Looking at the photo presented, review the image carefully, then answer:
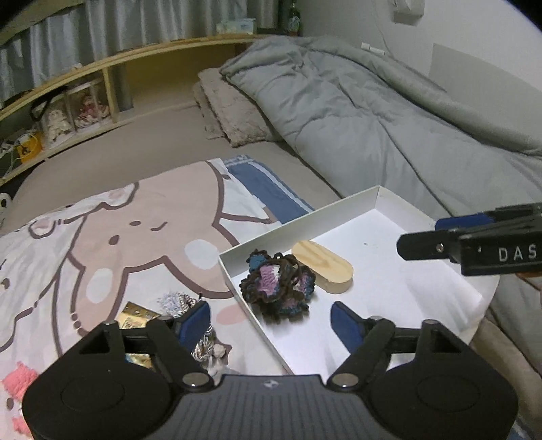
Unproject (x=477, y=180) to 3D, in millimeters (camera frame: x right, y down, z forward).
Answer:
(347, -113, 309)

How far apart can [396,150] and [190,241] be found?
0.416 meters

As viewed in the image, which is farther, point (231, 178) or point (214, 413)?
point (231, 178)

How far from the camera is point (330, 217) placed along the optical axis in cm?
38.6

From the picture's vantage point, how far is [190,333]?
0.109 m

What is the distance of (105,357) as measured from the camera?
6.2 cm

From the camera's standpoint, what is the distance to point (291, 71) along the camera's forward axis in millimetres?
603

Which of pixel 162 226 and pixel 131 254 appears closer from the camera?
pixel 131 254

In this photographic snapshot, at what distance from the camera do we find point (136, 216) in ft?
1.391

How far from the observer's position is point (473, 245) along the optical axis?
9.5 centimetres

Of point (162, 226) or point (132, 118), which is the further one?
point (132, 118)

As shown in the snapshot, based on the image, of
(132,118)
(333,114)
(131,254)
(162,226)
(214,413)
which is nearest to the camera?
(214,413)

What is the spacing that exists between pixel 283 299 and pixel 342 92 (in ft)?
1.928

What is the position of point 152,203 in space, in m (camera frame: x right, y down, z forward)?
(-0.227, -0.086, 0.446)

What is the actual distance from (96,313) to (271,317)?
0.241 m

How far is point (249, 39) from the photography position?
0.784 m

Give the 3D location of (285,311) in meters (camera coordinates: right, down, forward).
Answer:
(0.017, 0.072, 0.279)

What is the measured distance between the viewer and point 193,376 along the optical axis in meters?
0.062

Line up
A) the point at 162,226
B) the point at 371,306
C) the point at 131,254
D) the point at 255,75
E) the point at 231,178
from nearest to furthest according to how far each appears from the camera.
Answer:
the point at 371,306 → the point at 131,254 → the point at 162,226 → the point at 231,178 → the point at 255,75

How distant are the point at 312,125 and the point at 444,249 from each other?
0.503 m

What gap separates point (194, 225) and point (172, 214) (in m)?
0.056

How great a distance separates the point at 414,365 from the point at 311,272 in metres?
0.226

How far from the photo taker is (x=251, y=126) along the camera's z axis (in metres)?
0.668
